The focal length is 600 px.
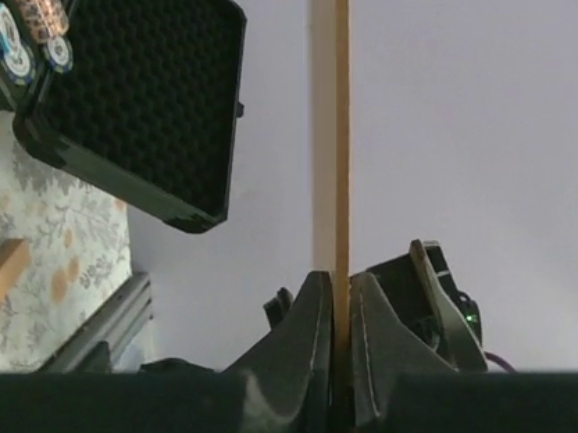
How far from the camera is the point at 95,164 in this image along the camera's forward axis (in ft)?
1.757

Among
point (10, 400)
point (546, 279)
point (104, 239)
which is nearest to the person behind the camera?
point (10, 400)

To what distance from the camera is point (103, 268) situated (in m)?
0.802

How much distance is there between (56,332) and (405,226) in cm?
52.3

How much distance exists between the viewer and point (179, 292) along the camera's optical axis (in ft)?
3.310

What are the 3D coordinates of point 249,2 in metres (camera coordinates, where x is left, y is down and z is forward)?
(0.056, -0.317, 0.884)

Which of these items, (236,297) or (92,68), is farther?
(236,297)

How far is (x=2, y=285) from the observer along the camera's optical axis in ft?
1.745

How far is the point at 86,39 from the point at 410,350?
0.575 meters

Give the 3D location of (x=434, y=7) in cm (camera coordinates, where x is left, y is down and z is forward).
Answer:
(-21.7, -31.1, 86.0)

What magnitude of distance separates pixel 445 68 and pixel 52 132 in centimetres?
58.9

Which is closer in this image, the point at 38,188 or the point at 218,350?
the point at 38,188

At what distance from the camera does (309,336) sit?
0.097 m

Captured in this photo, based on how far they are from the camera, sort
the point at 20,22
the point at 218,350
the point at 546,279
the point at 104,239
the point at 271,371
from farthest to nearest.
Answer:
the point at 218,350 → the point at 546,279 → the point at 104,239 → the point at 20,22 → the point at 271,371

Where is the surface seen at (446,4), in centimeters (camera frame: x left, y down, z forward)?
(-23.5, -31.4, 85.7)

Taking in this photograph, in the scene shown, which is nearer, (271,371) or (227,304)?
(271,371)

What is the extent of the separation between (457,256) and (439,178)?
0.435 ft

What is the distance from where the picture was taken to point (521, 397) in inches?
1.27

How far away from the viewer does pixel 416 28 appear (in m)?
0.870

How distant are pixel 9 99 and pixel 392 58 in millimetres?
572

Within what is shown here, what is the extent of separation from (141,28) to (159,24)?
3.1 cm

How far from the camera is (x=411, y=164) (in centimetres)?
91.9

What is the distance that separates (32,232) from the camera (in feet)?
2.018
